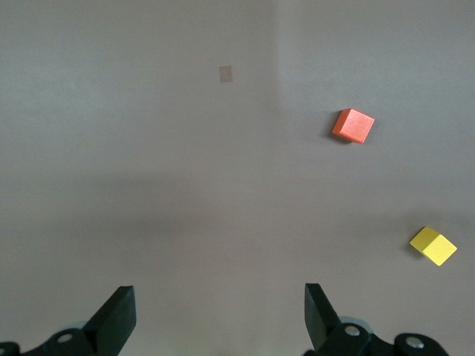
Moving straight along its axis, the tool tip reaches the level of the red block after 36.6 cm.
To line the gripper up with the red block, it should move 21.5 cm to the right and 13.4 cm up.
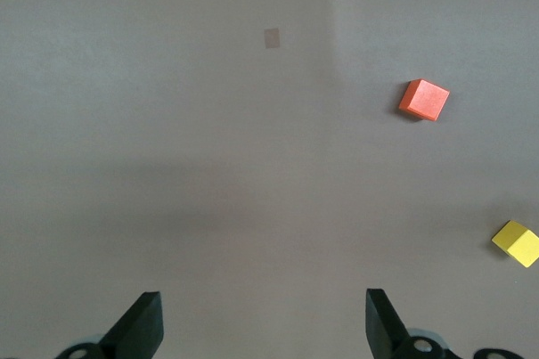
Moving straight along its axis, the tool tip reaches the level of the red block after 36.9 cm.
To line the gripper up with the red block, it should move 21.6 cm to the right and 13.1 cm up.
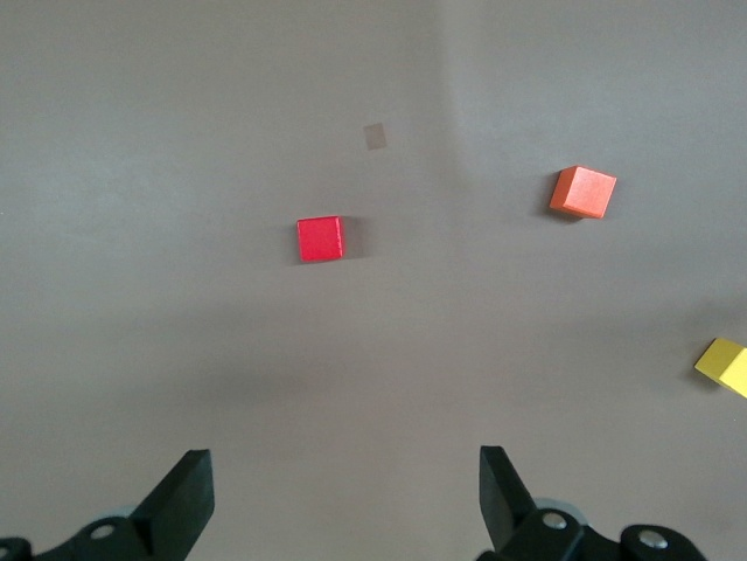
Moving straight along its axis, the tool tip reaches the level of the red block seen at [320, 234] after 37.4 cm.
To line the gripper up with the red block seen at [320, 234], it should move 5.7 cm to the left and 9.0 cm up.
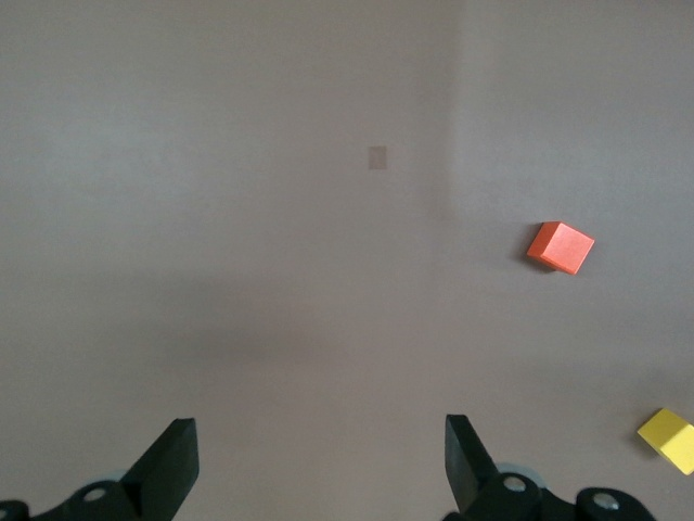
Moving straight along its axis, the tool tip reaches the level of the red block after 35.0 cm.
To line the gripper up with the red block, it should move 26.4 cm to the right and 5.4 cm up.
